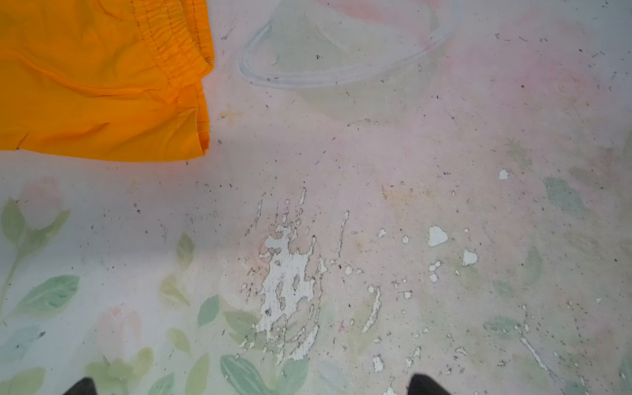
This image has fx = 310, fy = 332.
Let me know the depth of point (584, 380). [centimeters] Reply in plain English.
The distance from the camera to point (584, 380) is 34.2 centimeters.
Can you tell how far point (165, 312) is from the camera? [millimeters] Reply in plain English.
Point (165, 312) has a depth from the camera of 247 millimeters.
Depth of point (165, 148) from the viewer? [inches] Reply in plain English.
The estimated depth of point (165, 148) from the camera is 10.3 inches.
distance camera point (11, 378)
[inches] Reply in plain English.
Point (11, 378) lies at roughly 7.9 inches from the camera.
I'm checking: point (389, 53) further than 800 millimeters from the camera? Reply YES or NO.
NO
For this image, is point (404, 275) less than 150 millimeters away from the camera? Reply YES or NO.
NO
